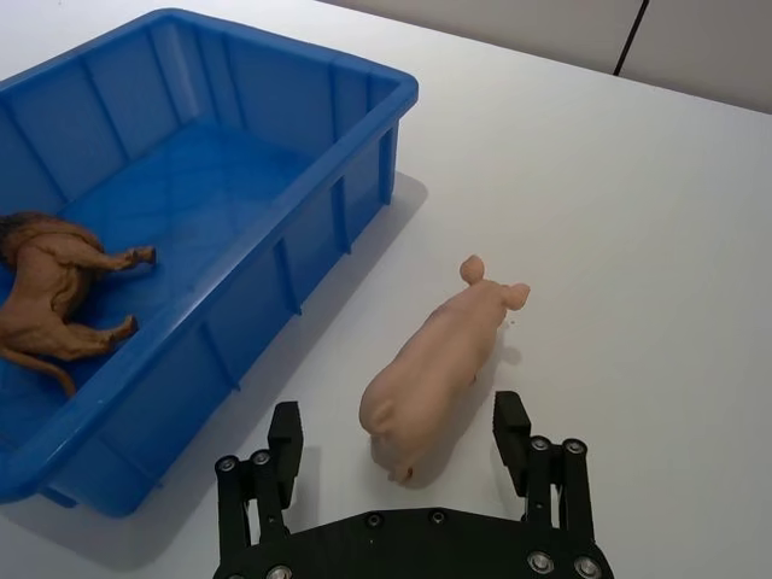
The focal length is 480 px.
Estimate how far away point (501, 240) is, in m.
0.274
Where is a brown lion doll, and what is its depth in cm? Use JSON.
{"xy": [51, 297], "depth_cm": 19.9}
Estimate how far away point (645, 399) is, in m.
0.212
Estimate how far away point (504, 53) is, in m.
0.415
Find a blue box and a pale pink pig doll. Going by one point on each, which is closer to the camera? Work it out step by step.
Blue box: at (302, 241), depth ~ 20.8 cm
Pale pink pig doll: at (440, 361), depth ~ 16.6 cm
Compare the depths: 16.6 < 20.8
Answer: pale pink pig doll
